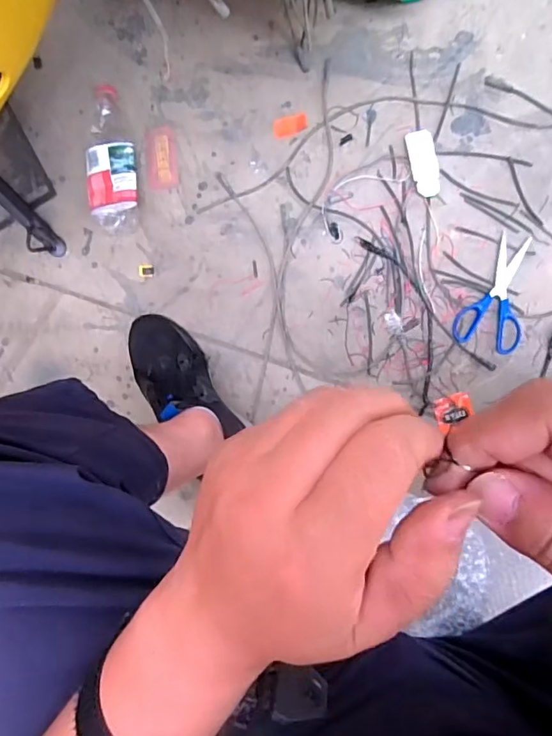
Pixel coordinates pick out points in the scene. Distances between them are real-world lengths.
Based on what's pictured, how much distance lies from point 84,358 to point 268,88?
1.614ft

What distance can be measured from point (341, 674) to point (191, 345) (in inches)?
19.10

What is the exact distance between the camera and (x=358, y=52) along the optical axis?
2.306 ft

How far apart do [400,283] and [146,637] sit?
1.963 feet

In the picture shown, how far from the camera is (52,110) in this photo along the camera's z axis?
0.764m

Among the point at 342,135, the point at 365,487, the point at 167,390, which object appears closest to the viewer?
the point at 365,487

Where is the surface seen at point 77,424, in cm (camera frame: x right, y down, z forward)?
(-16.2, 4.6, 40.1)

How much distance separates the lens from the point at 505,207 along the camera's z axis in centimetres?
68.4

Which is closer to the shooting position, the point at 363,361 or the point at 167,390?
the point at 167,390

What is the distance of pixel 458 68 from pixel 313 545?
761mm

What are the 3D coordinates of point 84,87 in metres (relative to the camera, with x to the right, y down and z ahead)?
(-0.295, -0.431, 0.754)

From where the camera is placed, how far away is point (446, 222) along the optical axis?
0.693 meters

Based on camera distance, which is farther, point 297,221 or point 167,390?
point 297,221

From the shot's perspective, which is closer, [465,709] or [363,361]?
[465,709]

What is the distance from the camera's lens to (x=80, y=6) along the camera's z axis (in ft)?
2.444

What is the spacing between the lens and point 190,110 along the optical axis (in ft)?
2.415

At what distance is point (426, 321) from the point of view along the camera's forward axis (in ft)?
2.305

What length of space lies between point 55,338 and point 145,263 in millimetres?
188

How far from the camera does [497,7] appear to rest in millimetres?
676

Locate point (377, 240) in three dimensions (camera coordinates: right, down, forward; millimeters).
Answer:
(146, -183, 705)

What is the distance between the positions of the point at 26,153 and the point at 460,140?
635mm

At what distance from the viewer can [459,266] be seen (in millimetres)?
693

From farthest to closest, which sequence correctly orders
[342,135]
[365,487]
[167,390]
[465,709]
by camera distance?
[342,135] → [167,390] → [465,709] → [365,487]
